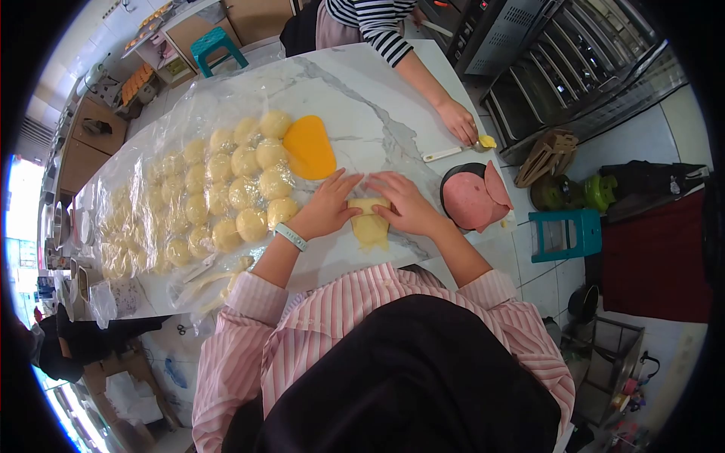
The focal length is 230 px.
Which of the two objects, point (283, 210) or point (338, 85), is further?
point (338, 85)

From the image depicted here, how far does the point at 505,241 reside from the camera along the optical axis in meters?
1.311

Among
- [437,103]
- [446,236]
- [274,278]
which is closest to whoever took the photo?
[274,278]

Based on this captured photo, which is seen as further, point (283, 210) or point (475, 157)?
point (475, 157)

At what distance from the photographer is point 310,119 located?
1.510ft

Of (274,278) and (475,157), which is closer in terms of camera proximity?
(274,278)

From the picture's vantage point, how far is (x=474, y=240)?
1.321 meters

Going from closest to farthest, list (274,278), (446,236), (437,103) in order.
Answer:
(274,278) < (446,236) < (437,103)

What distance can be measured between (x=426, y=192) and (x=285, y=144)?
31.3 centimetres

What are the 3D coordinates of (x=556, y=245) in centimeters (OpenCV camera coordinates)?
(148.3, 11.2, 132.4)

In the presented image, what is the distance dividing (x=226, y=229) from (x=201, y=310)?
0.208 m

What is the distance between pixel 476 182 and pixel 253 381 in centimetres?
45.9

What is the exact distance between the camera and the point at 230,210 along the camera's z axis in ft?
1.320

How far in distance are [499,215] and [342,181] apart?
307 mm

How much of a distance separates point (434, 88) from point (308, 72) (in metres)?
0.312

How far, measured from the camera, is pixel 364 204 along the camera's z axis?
17.22 inches

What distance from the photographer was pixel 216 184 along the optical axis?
0.403 metres

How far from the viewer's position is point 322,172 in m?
0.454

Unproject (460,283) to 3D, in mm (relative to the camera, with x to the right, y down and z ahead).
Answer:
(173, 92, 380)

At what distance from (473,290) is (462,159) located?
11.11 inches

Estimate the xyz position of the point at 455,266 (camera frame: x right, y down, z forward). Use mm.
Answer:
(157, 60, 375)

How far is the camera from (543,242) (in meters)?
1.291

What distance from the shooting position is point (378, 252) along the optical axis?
0.447 m
